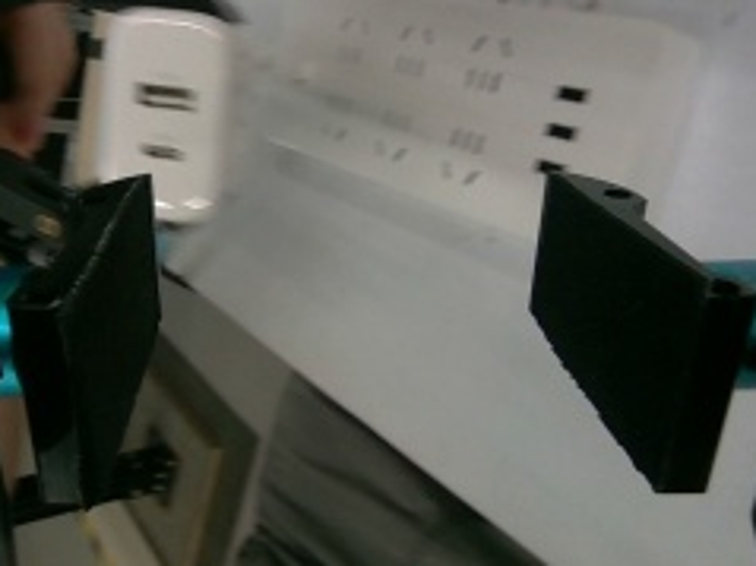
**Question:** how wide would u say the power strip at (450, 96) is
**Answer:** approximately 8.8 cm

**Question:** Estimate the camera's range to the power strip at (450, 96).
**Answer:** approximately 29.6 cm

